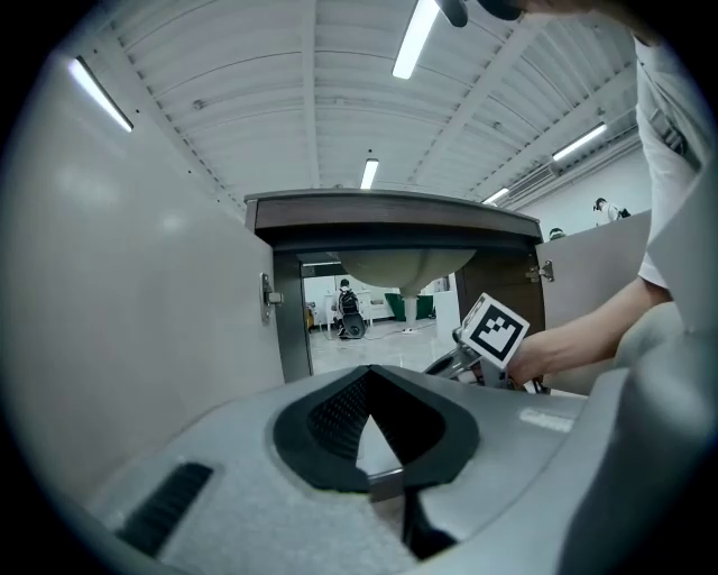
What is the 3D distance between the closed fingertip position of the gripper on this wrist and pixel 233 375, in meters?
0.13

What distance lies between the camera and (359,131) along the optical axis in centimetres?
194.2

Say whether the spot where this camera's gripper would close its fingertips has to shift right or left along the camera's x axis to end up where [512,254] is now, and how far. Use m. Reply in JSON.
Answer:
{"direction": "right", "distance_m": 0.525}

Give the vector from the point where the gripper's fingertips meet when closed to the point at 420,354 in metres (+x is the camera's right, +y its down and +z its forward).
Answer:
(0.566, 0.651, 1.472)

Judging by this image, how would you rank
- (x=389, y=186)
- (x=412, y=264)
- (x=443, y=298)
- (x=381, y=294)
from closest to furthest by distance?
(x=412, y=264) < (x=443, y=298) < (x=389, y=186) < (x=381, y=294)

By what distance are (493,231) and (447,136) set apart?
2.72 meters

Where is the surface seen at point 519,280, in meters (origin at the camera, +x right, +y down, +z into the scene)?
(0.552, -0.014, 0.469)

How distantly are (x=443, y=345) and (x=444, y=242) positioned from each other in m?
1.81

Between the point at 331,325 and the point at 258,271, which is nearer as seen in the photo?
the point at 258,271

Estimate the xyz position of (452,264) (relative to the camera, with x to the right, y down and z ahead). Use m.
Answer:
(0.258, -0.057, 0.453)

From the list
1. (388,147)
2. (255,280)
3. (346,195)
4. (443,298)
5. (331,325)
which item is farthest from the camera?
(331,325)

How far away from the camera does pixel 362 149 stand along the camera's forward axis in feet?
7.54

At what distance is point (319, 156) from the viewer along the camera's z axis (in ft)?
7.66

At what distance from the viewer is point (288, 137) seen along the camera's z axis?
72.65 inches

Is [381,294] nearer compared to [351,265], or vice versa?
[351,265]

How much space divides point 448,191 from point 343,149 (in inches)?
106.52

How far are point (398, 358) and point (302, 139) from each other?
309.9cm

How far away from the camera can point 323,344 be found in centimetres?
237.9

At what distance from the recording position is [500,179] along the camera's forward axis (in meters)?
2.67

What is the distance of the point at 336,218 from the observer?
0.25 metres

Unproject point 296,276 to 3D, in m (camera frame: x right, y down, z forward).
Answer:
(-0.225, -0.025, 0.553)

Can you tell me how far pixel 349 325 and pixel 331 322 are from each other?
1108mm

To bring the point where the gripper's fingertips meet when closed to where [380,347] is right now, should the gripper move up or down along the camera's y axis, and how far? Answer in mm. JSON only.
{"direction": "down", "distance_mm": 724}

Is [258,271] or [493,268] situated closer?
[258,271]

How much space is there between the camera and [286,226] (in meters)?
0.23

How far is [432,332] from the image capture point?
238.4 centimetres

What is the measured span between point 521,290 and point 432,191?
386.5 centimetres
